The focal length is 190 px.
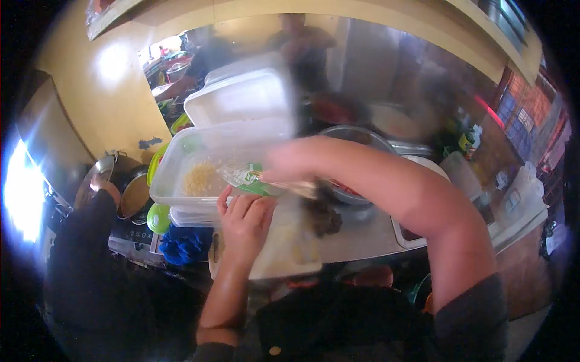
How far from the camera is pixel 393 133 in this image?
0.780 metres

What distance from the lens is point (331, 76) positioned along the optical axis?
111.2cm

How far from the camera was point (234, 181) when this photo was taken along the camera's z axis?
0.392m

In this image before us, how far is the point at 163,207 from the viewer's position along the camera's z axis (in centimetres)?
46.6

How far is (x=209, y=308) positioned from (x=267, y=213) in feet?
0.724

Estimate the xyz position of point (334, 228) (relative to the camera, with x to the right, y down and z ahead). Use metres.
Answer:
(0.117, 0.131, 0.520)

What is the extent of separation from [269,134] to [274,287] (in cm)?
42.2

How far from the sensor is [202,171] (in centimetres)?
47.8

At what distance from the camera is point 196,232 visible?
0.462 metres

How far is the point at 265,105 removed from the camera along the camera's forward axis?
0.482 meters

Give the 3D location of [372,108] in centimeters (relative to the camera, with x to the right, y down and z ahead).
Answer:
(40.5, -38.4, 84.6)

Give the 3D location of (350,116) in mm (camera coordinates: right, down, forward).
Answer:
(244, -290, 754)

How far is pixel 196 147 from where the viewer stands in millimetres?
566

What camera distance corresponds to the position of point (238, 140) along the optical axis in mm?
520
